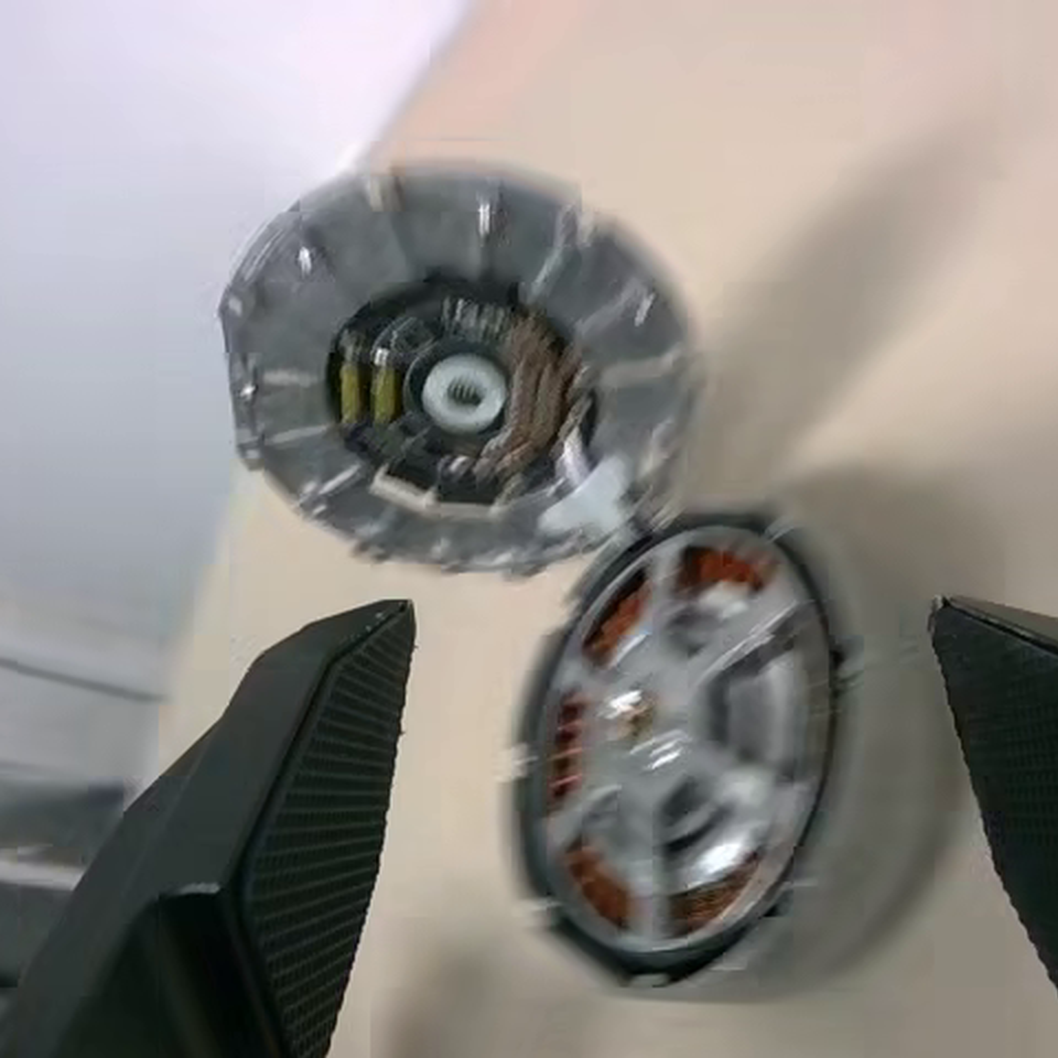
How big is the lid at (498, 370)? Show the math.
Real size ≈ 8.6 cm
Endpoints: (227, 358), (692, 380)
Apparent size = √((692 − 227)² + (380 − 358)²) = 466 px
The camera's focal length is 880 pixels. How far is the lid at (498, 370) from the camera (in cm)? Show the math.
Depth = focal length × real size / apparent size = 880 × 8.6 / 466 = 16.2 cm
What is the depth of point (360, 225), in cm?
14.3
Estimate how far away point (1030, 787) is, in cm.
8.2
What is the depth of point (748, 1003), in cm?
15.9
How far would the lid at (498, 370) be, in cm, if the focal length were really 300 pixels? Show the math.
Depth = focal length × real size / apparent size = 300 × 8.6 / 466 = 5.5 cm
